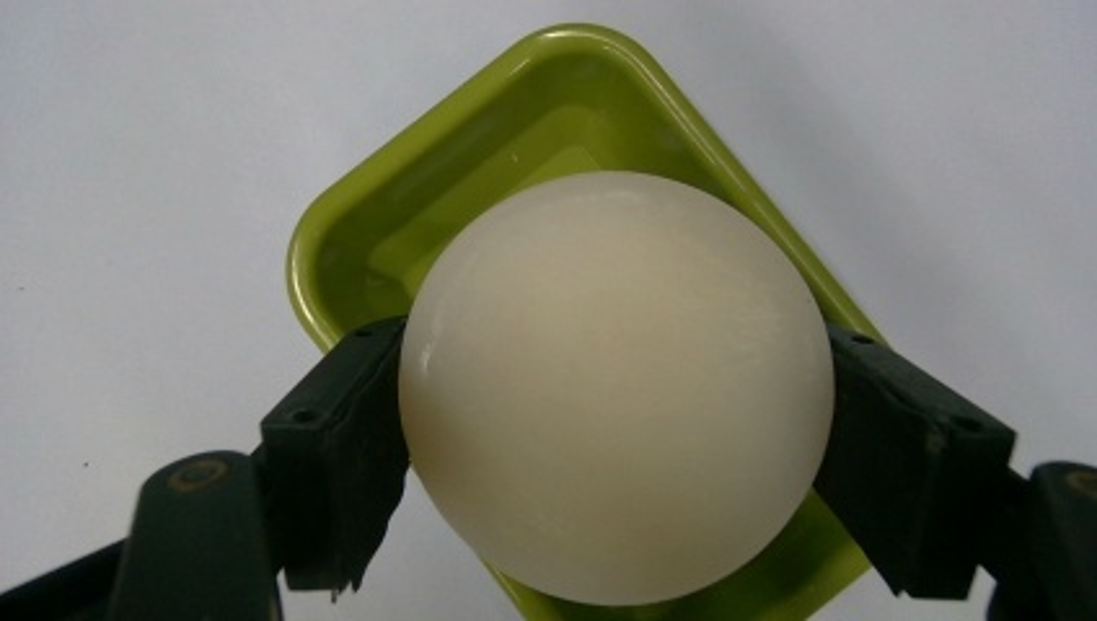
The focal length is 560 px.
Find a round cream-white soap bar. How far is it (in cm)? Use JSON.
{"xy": [619, 373], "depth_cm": 7.6}
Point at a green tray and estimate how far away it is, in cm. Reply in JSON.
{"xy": [573, 107], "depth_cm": 13.6}
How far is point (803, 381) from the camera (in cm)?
7.9
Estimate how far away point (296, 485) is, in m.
0.07
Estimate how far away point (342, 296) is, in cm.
12.2
